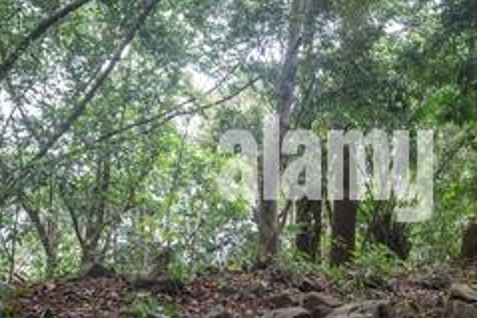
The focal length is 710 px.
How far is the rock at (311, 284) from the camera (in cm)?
647.3
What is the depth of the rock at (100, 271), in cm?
641.8
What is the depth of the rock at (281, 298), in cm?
579.7
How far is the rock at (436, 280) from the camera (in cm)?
681.2
